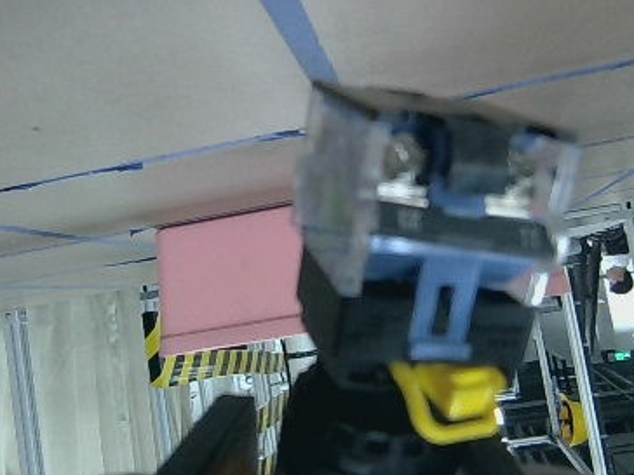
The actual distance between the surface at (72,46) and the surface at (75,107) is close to 2.4 inches.
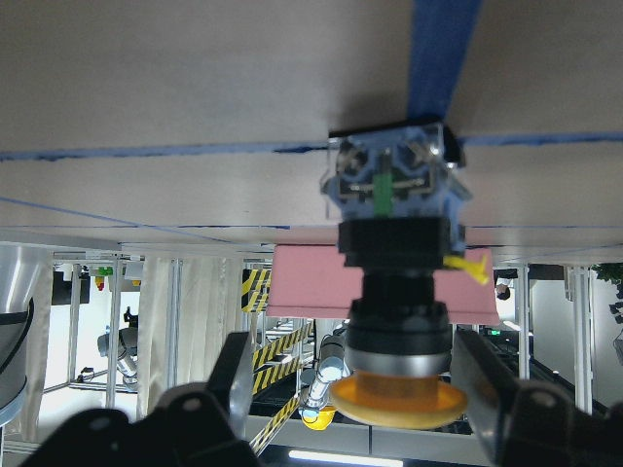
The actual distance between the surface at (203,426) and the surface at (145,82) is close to 2.9 inches.
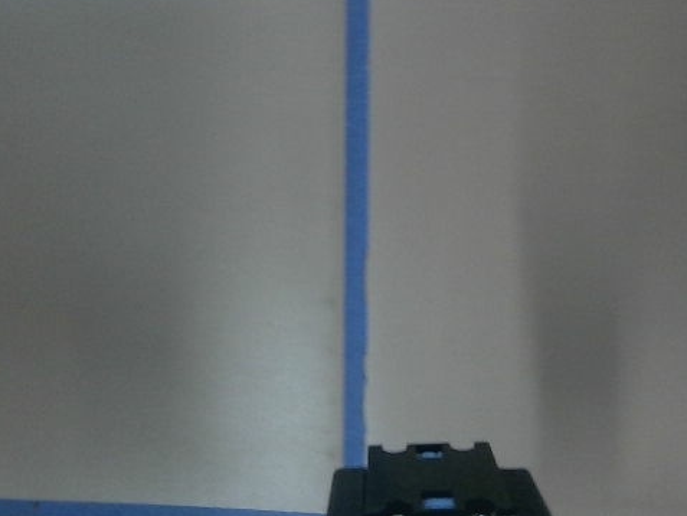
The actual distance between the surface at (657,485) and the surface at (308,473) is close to 5.5 inches.
